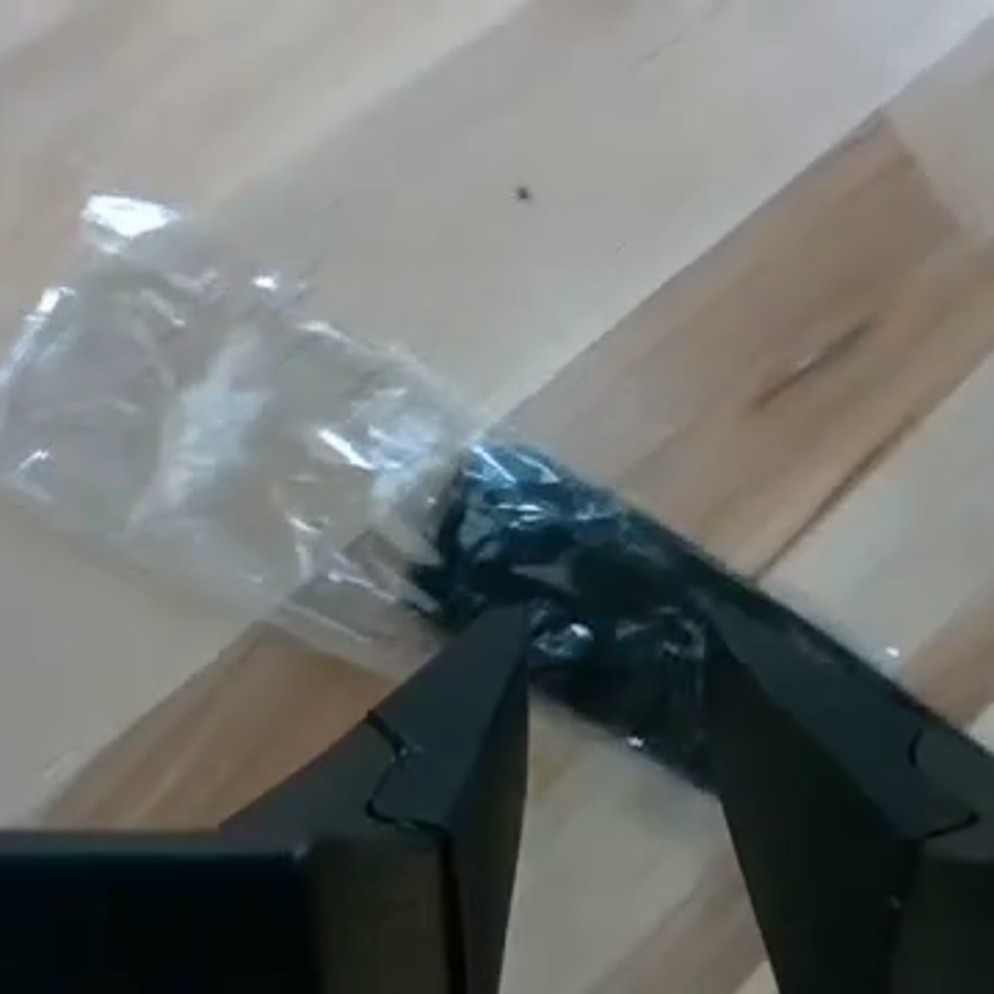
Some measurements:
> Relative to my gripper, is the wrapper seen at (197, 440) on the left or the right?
Left
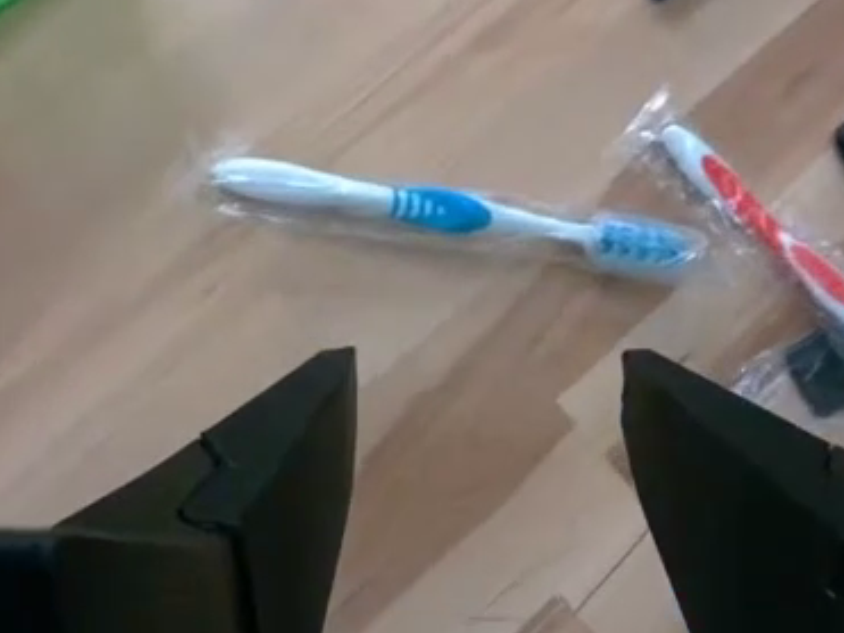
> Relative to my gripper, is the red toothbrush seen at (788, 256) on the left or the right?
Right
